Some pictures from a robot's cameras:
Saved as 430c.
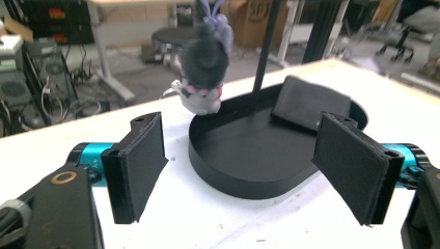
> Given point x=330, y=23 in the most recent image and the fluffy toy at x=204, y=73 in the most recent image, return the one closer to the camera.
the fluffy toy at x=204, y=73 in the most recent image
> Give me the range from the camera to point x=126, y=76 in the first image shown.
182.4 cm
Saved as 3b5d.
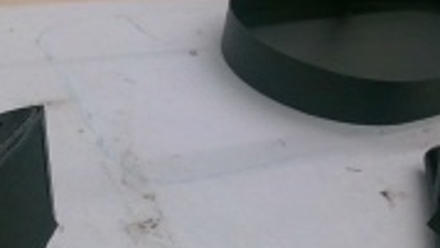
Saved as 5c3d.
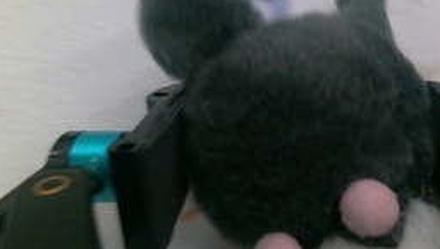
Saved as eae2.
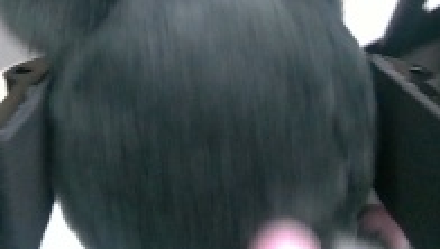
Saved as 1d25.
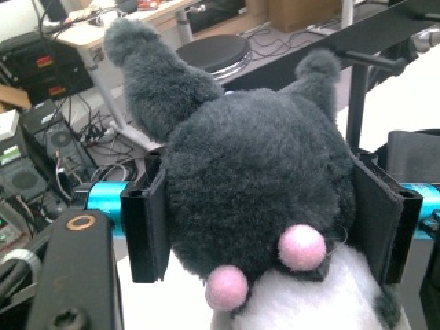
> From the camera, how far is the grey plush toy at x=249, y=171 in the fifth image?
8.0 cm
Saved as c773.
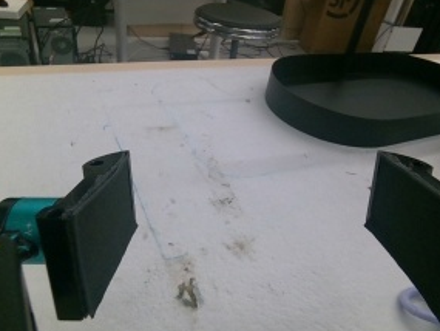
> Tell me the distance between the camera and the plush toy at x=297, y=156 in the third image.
7.7 cm
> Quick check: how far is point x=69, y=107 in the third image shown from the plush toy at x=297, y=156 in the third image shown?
9.4 cm
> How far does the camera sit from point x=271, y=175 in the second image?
26.2 cm
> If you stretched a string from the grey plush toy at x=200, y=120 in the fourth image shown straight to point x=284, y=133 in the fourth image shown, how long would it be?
1.4 cm
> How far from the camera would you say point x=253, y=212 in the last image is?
22.3 cm
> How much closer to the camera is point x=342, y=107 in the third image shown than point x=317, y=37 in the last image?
247.9 cm
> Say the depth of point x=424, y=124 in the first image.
39.7 cm
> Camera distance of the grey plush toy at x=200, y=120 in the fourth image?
7.7 cm
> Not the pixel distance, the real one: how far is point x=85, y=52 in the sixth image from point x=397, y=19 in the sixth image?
198.5 cm
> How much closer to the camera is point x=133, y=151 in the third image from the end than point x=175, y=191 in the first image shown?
16.4 cm
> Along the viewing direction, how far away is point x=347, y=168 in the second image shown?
27.8 cm
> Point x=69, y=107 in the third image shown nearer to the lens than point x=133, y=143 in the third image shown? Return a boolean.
false
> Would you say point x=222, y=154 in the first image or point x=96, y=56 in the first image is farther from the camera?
point x=96, y=56 in the first image
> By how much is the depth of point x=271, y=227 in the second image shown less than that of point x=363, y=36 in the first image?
326.6 cm
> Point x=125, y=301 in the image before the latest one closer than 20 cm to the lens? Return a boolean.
false
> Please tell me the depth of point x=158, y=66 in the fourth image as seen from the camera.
7.7 cm
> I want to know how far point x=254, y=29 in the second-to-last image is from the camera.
260.9 cm
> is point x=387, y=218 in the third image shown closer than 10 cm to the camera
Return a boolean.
true
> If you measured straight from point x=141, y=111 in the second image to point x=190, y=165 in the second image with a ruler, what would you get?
5.0 cm
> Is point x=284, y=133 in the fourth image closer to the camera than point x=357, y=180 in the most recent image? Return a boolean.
true
